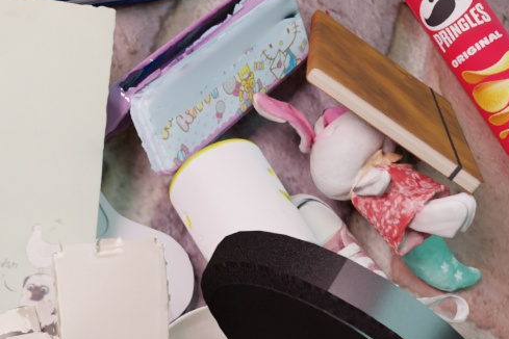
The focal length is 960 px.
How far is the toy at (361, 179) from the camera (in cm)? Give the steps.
Endpoints: (254, 95), (454, 237)
True span ~ 20.4 cm
Span in the image = sqrt((454 - 254)**2 + (237 - 95)**2) = 245 px
Distance from the camera = focal length * true span / span in the image = 960 * 20.4 / 245 = 79.9 cm
